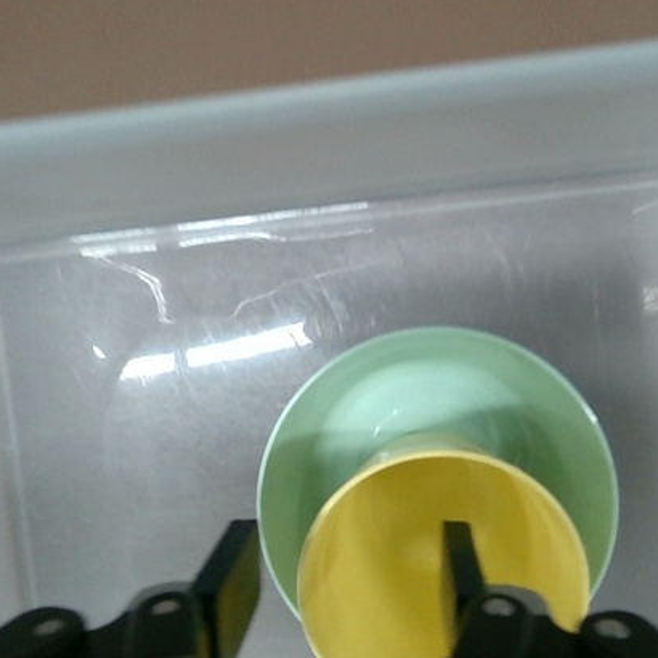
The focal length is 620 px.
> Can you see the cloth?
Nope.
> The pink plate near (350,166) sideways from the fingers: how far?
I can't spot any pink plate.
